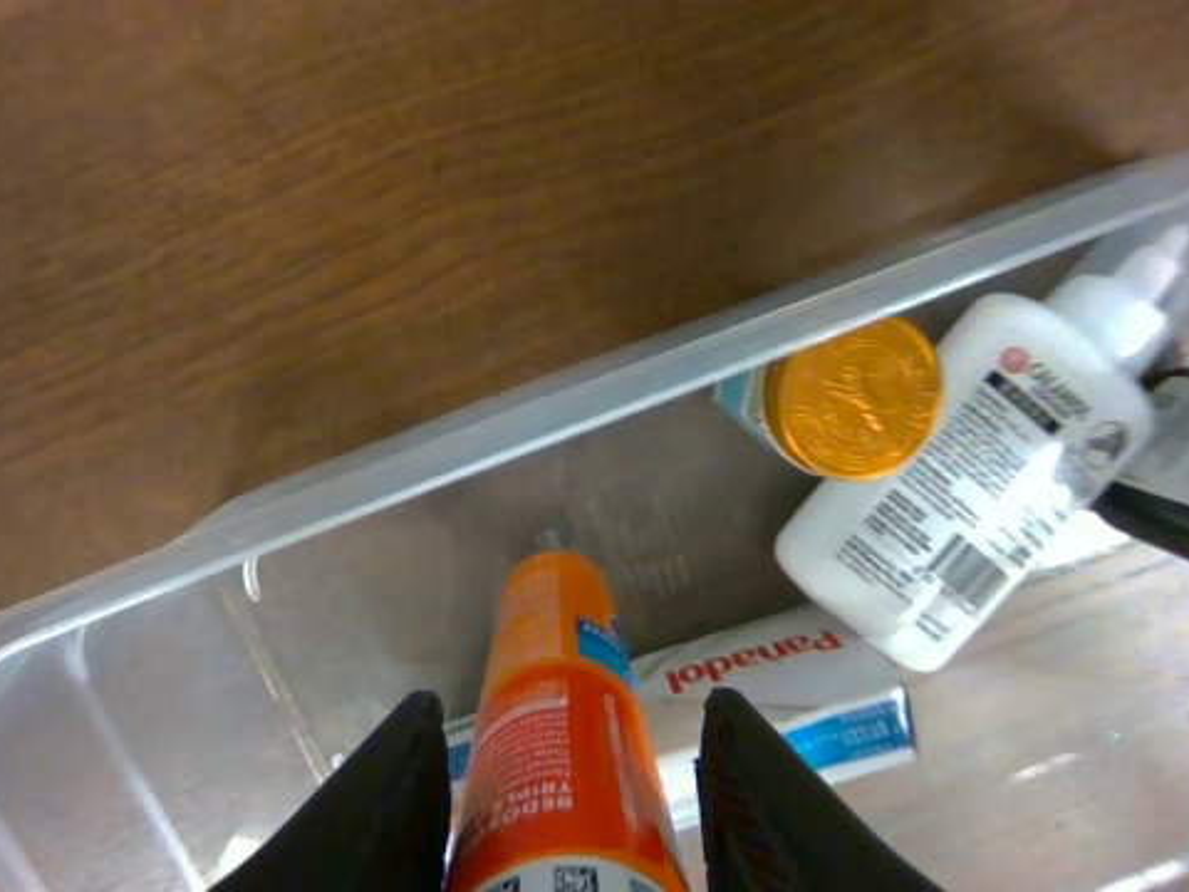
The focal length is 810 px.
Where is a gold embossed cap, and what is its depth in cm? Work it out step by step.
Pixel: (853, 395)
Edges: (773, 438), (940, 377)
Size in the image = √((940 - 773)² + (438 - 377)²) = 178 px
Real size ≈ 4.0 cm
Distance from the camera = focal length × real size / size in the image = 810 × 4.0 / 178 = 18.2 cm
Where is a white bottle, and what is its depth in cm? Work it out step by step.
Pixel: (912, 546)
Edges: (848, 622), (1183, 224)
Size in the image = √((1183 - 848)² + (622 - 224)²) = 520 px
Real size ≈ 13.5 cm
Distance from the camera = focal length × real size / size in the image = 810 × 13.5 / 520 = 21.0 cm
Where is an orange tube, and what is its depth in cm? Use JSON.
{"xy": [566, 828], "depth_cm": 7.7}
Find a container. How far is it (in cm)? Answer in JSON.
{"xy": [1143, 719], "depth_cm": 27.2}
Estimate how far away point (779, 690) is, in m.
0.202
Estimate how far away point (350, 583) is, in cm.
23.3
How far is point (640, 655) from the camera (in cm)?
24.5
